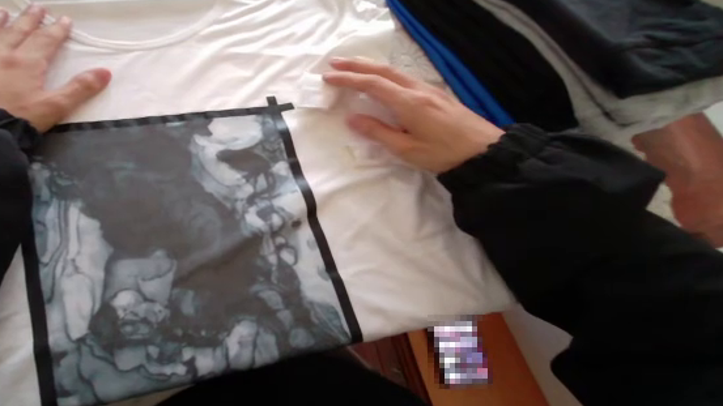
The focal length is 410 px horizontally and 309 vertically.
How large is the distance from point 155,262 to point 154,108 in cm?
16.7

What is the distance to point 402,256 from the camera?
0.350 metres

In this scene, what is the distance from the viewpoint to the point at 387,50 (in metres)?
0.406

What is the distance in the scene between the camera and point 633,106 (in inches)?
15.72

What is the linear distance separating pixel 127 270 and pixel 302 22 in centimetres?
34.8

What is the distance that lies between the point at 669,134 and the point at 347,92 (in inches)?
15.11

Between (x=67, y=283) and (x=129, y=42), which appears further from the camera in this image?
(x=129, y=42)

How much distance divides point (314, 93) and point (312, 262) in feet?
0.617

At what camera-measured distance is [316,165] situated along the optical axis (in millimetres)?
343

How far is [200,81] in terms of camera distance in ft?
1.071

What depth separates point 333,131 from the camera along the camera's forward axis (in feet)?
1.173

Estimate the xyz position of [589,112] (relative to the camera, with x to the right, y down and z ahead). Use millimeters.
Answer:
(184, -104, 402)

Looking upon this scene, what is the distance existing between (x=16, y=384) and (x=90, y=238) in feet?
0.406

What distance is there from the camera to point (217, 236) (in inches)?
11.48

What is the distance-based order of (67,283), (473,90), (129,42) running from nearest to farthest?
(67,283) → (129,42) → (473,90)

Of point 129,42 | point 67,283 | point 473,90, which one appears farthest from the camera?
point 473,90

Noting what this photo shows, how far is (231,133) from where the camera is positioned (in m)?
0.323

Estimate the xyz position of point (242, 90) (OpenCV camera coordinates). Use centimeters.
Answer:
(-10.5, -13.3, 34.1)

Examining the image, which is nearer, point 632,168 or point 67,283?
point 67,283

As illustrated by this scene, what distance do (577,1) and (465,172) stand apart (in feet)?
0.768

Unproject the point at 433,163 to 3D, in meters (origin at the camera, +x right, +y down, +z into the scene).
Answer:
(0.049, -0.040, 0.326)

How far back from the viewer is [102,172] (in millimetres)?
270
